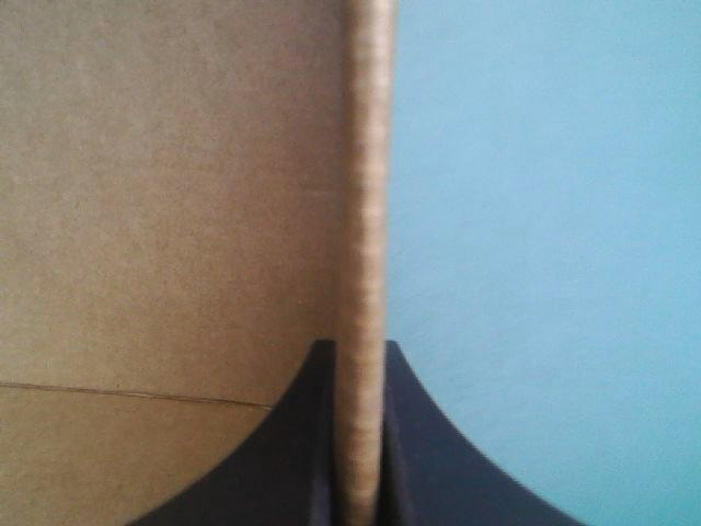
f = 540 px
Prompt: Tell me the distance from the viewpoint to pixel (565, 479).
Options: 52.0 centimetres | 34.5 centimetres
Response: 34.5 centimetres

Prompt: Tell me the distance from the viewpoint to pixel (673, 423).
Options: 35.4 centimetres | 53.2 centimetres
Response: 35.4 centimetres

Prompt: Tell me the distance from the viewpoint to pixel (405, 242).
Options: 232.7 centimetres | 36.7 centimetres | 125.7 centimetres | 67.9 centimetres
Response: 36.7 centimetres

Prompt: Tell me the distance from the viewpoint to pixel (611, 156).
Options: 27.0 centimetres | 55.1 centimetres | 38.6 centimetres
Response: 38.6 centimetres

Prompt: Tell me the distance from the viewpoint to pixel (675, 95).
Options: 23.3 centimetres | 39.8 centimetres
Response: 39.8 centimetres

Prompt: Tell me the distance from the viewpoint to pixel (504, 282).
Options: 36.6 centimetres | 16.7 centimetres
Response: 36.6 centimetres

